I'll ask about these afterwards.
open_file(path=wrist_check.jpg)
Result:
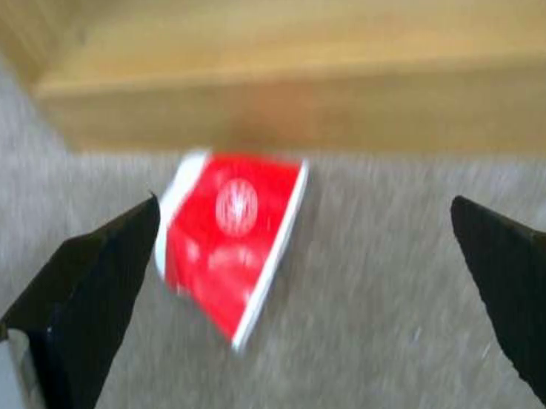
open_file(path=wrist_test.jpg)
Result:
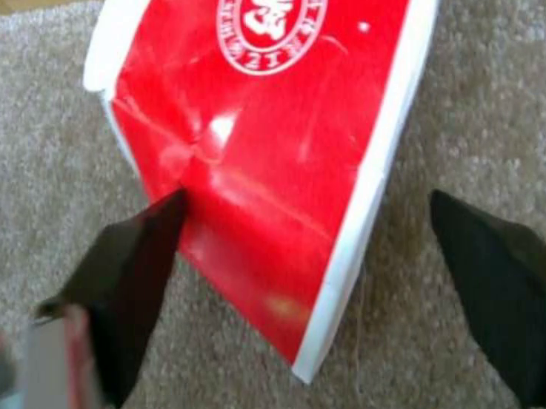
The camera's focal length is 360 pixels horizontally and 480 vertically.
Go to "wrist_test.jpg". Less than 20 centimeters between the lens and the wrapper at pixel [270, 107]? Yes.
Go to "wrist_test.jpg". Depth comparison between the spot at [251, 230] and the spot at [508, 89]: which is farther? spot at [508, 89]
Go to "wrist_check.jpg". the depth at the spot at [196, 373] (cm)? 35.1
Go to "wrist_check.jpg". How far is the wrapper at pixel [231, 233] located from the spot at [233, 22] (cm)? 19.2
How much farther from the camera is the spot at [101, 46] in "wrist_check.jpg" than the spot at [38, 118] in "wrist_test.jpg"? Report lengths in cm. 20.5
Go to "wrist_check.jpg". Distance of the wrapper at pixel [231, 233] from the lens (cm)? 33.3
